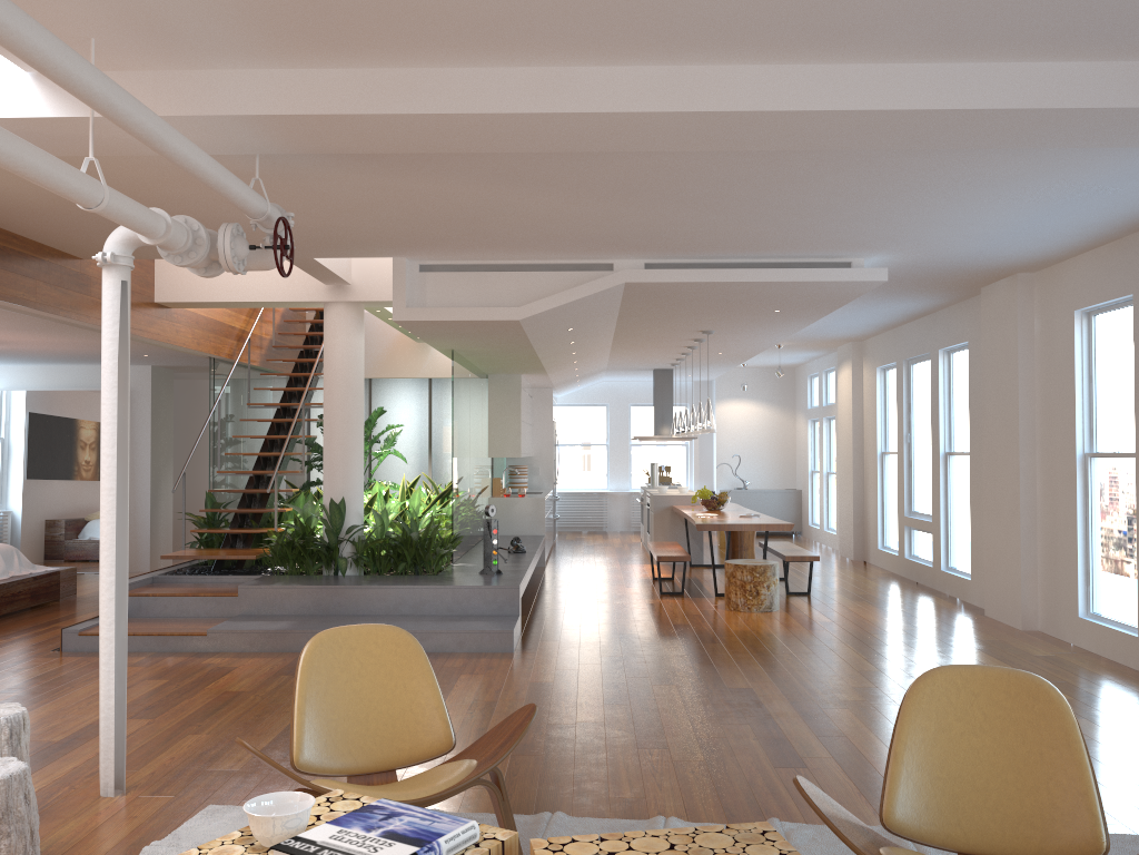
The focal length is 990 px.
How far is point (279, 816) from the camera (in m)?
2.11
